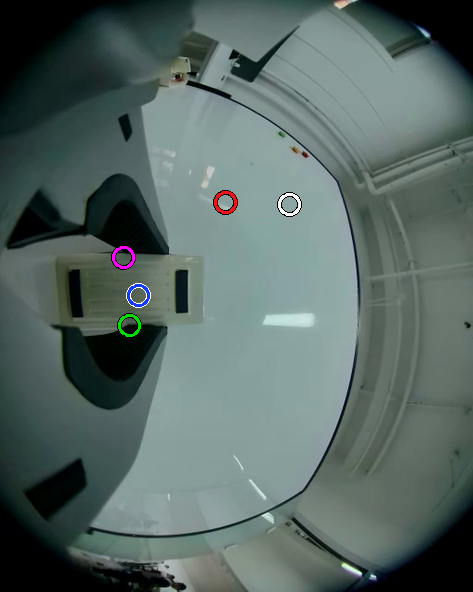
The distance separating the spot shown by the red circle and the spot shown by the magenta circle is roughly 5 in.
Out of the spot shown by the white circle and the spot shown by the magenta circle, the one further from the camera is the spot shown by the white circle.
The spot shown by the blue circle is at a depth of 3 in.
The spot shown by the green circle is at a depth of 3 in.
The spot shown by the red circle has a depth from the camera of 6 in.
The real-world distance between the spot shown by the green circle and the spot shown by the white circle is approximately 11 in.
